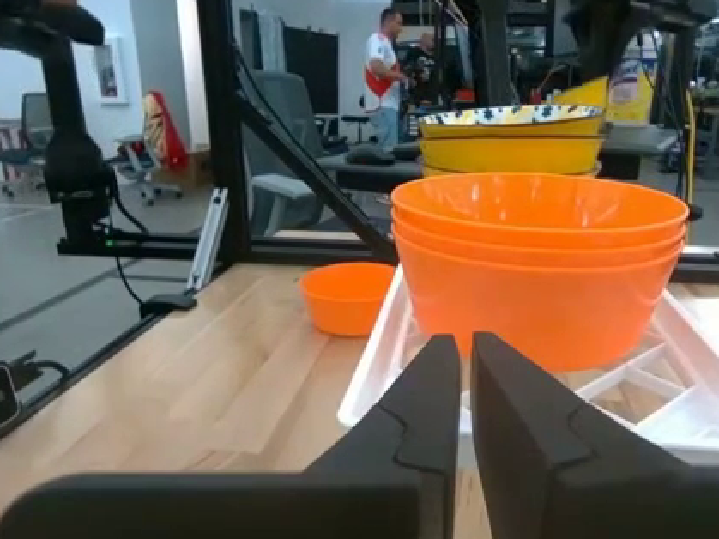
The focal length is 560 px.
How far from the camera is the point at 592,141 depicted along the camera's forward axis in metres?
0.310

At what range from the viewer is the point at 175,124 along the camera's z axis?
5.377 meters

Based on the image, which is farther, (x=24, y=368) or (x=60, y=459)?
(x=24, y=368)

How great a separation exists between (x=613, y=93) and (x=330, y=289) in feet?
3.444

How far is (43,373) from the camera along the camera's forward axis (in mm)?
513

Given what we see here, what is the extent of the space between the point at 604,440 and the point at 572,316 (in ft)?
0.403

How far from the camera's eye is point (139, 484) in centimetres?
3.6

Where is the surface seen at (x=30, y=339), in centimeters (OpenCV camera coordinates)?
(-146.7, 31.1, 263.6)

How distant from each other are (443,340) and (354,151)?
4.150 ft

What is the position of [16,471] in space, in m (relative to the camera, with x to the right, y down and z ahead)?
(-0.227, 0.134, 0.393)

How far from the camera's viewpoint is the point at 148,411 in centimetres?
45.7

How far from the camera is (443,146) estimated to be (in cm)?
32.7

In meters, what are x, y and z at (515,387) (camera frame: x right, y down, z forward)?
(0.023, 0.017, 0.078)

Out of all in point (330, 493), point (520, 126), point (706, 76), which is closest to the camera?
point (330, 493)

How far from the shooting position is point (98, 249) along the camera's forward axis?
0.877 metres

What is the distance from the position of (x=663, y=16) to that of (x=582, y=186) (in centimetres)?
35.5

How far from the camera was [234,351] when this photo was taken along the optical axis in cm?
55.4

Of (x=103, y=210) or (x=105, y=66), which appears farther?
(x=105, y=66)

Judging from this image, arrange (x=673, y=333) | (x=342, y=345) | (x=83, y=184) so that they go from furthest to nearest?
(x=83, y=184), (x=342, y=345), (x=673, y=333)

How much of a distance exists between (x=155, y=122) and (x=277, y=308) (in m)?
4.812

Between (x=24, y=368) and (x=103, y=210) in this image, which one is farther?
(x=103, y=210)

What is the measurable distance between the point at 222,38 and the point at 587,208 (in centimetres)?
61.4

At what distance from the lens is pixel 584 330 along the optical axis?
18.0cm
